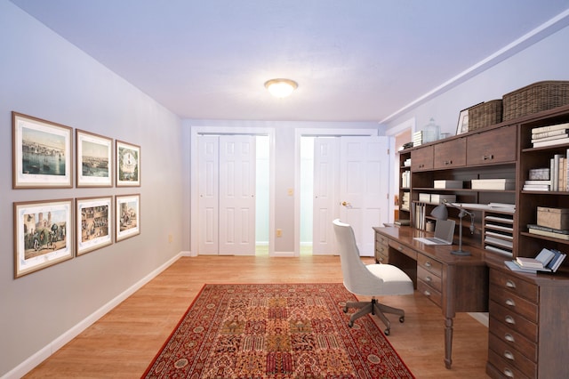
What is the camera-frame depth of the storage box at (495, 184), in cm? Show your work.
Opposite edges: (471, 184), (514, 184)
True size parallel to the image plane ≈ 36.0 cm
Size in the image = 514 − 471 = 43 px
Focal length ≈ 260 px
Depth = focal length × true size ÷ size in the image = 260 × 36.0 ÷ 43 = 217.7 cm
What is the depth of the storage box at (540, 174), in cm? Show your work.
Opposite edges: (528, 174), (549, 174)
True size parallel to the image plane ≈ 14.5 cm
Size in the image = 549 − 528 = 21 px
Depth = focal length × true size ÷ size in the image = 260 × 14.5 ÷ 21 = 179.5 cm
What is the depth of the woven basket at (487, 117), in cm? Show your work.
Opposite edges: (468, 118), (502, 109)
True size parallel to the image plane ≈ 30.4 cm
Size in the image = √((502 − 468)² + (118 − 109)²) = 35 px
Depth = focal length × true size ÷ size in the image = 260 × 30.4 ÷ 35 = 225.8 cm
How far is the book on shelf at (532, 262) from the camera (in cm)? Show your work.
Opposite edges: (519, 265), (554, 253)
True size parallel to the image plane ≈ 23.3 cm
Size in the image = √((554 − 519)² + (265 − 253)²) = 37 px
Depth = focal length × true size ÷ size in the image = 260 × 23.3 ÷ 37 = 163.7 cm
